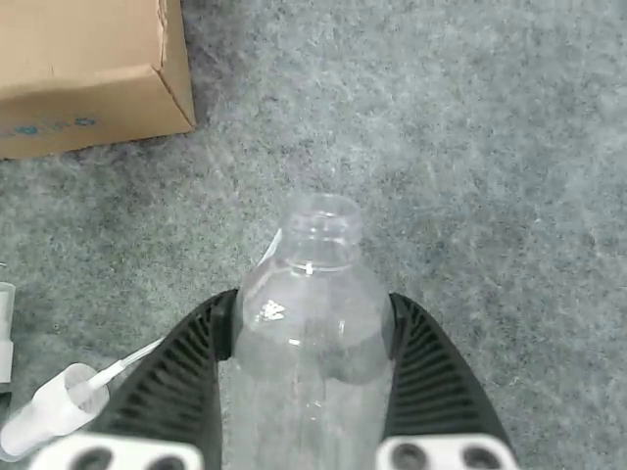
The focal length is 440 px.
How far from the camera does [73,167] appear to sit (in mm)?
218

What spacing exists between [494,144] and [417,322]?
0.141 m

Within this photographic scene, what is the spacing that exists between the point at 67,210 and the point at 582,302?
0.249 meters

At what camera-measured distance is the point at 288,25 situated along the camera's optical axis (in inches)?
9.27

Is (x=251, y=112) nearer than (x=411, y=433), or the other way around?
(x=411, y=433)

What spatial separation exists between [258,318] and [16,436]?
134 mm

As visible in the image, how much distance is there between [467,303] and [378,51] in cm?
13.7

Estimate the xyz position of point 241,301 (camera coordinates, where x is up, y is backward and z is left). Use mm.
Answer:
(-19, -129, 24)

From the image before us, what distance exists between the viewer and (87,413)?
18.4 centimetres

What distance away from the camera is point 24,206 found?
0.214m

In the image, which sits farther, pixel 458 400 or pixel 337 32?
pixel 337 32

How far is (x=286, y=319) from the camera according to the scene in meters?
0.124

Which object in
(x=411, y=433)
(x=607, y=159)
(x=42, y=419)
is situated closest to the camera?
(x=411, y=433)

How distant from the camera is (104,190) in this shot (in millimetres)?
216

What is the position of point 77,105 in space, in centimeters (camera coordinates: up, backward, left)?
(5.2, -17.6, 9.8)

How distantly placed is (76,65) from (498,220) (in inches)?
7.61

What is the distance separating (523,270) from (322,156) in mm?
112

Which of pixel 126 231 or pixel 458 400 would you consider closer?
pixel 458 400

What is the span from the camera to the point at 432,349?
107 millimetres

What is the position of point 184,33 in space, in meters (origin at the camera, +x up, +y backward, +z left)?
(0.104, -0.229, 0.071)

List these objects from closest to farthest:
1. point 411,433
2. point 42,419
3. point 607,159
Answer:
point 411,433 < point 42,419 < point 607,159

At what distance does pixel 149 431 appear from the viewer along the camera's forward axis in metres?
0.081

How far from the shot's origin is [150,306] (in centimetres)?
20.5
